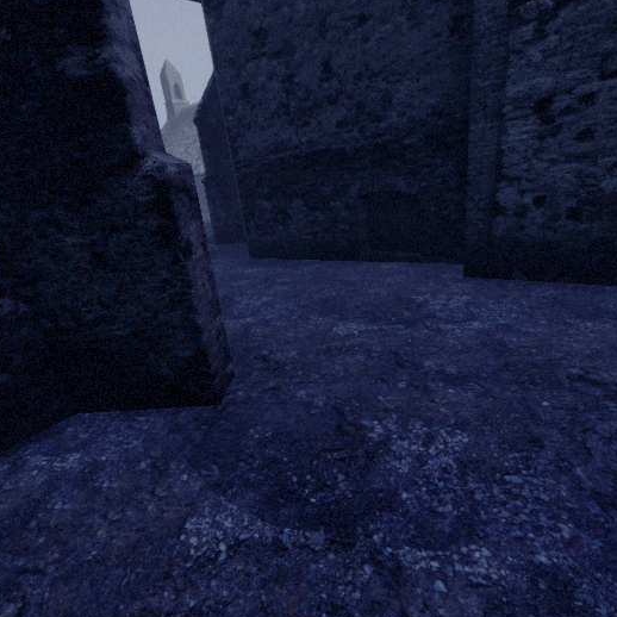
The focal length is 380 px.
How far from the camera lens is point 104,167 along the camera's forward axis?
10.3ft

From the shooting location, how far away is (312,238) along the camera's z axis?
9448 millimetres

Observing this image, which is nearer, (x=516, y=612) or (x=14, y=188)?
(x=516, y=612)

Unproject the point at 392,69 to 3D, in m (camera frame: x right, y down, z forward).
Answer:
(1.46, -4.18, 7.13)

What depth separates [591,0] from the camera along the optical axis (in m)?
4.89

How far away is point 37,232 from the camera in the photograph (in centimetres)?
335

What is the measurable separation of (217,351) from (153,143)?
78.0 inches

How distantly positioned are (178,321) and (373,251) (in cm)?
617

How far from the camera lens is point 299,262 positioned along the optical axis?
9.61m

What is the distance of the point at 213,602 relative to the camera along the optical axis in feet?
6.42

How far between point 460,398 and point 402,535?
1.59 metres

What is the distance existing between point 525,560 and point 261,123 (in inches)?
370

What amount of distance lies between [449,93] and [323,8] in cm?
292

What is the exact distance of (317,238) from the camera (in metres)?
9.36

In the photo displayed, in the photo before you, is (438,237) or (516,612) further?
(438,237)

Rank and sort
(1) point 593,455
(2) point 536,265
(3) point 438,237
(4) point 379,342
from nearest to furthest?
1. (1) point 593,455
2. (4) point 379,342
3. (2) point 536,265
4. (3) point 438,237

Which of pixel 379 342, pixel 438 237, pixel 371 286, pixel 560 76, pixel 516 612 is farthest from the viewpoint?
pixel 438 237

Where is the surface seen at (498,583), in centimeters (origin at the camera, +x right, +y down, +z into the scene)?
(99, 143, 191)

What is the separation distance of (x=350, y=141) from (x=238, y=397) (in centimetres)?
613

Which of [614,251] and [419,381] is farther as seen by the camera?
[614,251]

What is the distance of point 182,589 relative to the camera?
6.71ft

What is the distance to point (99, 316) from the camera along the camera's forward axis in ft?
11.8

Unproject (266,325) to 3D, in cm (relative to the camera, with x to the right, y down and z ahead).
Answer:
(-66, 28, 581)
